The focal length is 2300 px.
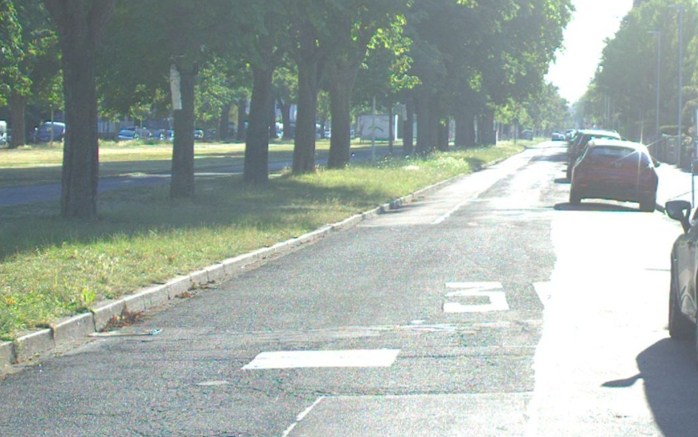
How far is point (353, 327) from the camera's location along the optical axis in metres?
20.7

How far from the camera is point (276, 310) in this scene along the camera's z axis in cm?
2290

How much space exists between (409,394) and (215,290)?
9.90 meters

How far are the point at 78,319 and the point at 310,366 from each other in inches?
110

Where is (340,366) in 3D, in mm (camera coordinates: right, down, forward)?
(-62, 1068, 16775)

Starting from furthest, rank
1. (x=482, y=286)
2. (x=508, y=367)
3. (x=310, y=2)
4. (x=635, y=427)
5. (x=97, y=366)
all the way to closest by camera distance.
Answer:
(x=310, y=2) → (x=482, y=286) → (x=97, y=366) → (x=508, y=367) → (x=635, y=427)

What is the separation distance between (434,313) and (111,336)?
155 inches

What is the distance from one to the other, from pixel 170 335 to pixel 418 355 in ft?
11.3

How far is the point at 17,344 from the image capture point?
17034 millimetres

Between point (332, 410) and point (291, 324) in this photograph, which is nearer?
point (332, 410)

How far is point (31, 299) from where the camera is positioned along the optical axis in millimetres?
20838

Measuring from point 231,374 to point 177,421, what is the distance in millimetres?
2684

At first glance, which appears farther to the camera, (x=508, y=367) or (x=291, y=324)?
(x=291, y=324)

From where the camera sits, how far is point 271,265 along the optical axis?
28957 millimetres

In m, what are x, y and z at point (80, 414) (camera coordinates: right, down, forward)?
(-1.63, 1.18, 14.05)

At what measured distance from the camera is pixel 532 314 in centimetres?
2145

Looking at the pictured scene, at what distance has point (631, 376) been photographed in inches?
621

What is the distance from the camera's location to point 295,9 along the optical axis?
136ft

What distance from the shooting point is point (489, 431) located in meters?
12.6

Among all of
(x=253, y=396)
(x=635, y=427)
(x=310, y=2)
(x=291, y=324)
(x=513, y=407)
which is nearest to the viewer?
(x=635, y=427)

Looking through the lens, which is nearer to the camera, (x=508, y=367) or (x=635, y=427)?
(x=635, y=427)

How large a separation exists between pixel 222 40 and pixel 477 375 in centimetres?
2800

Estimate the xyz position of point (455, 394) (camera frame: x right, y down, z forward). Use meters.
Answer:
(0.68, 1.11, 14.70)
